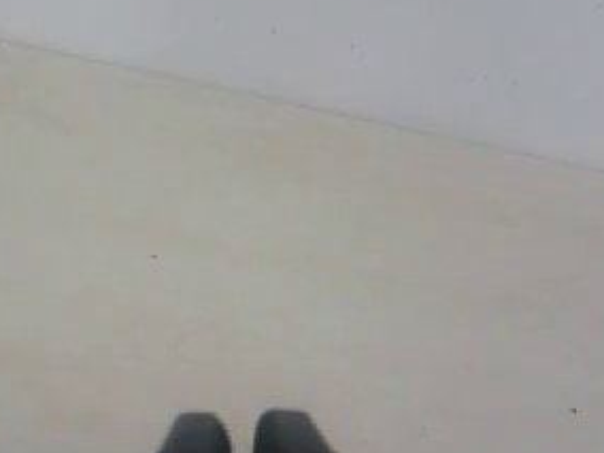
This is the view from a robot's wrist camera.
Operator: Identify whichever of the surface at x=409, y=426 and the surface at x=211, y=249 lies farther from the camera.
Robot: surface at x=211, y=249
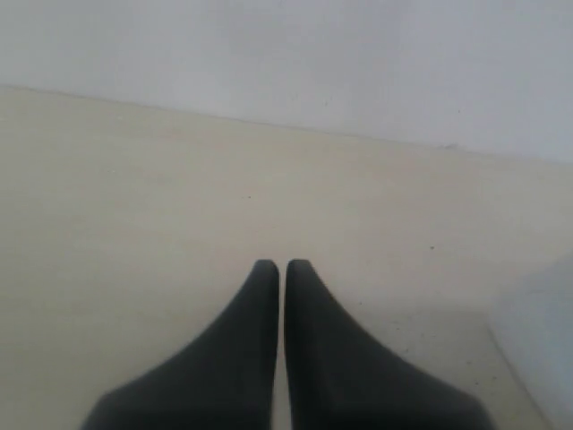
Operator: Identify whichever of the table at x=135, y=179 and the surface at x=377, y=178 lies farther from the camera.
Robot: surface at x=377, y=178
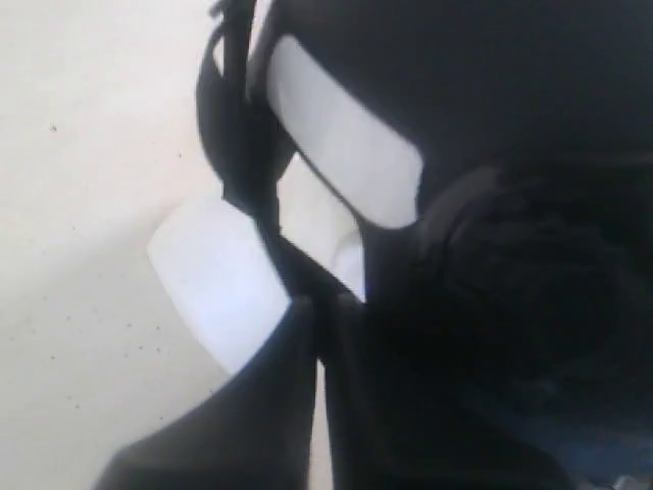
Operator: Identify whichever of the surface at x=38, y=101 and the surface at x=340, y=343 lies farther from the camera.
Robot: surface at x=38, y=101
